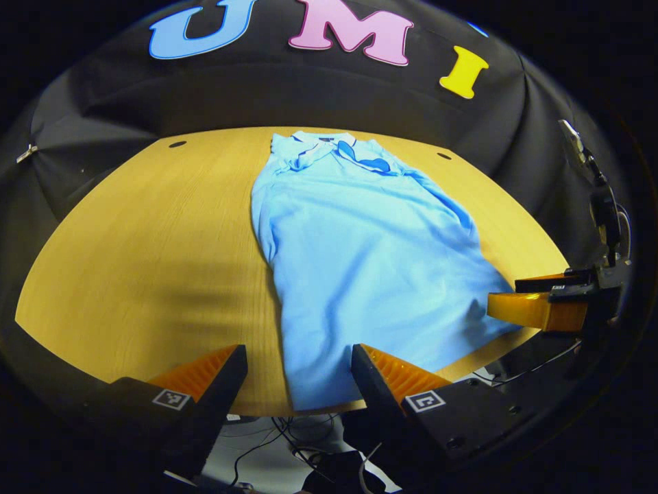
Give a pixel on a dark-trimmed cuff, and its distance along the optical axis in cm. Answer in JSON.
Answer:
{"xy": [368, 159], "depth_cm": 39.8}

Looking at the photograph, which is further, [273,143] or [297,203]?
[273,143]

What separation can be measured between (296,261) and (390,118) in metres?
0.677

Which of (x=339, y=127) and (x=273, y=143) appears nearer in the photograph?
(x=273, y=143)

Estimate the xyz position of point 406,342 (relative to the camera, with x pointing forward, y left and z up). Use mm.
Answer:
(157, -66, -88)

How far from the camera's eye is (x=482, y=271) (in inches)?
8.94

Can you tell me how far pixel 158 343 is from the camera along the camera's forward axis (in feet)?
0.387

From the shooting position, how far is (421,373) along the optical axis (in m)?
0.092

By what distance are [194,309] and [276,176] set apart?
25.4 centimetres

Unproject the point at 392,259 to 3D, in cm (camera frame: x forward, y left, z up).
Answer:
(22.5, -6.7, -1.4)

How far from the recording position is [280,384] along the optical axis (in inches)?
4.80

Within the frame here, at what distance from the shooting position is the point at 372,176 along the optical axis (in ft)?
1.209

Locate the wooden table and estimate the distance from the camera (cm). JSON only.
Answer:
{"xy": [138, 240], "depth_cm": 18.8}

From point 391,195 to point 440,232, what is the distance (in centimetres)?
10.3

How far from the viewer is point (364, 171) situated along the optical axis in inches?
14.88

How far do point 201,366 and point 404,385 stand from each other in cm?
10.7

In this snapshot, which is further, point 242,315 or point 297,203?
point 297,203

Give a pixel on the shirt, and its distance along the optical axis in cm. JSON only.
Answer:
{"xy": [364, 254], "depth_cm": 22.3}

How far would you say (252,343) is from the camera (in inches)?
5.58

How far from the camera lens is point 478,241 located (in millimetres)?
268
